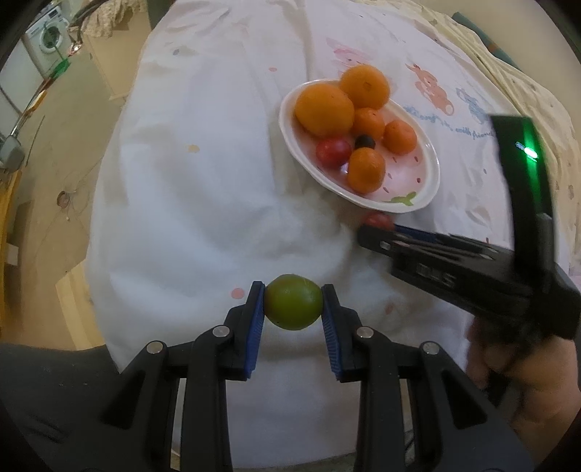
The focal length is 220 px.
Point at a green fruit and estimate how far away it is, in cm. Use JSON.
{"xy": [293, 300], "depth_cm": 10.6}
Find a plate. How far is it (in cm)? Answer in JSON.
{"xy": [410, 184], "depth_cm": 22.8}
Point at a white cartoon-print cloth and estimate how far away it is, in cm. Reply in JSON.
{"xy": [204, 205], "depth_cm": 17.0}
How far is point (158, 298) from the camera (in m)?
0.141
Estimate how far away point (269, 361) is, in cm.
14.5
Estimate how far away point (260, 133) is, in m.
0.204
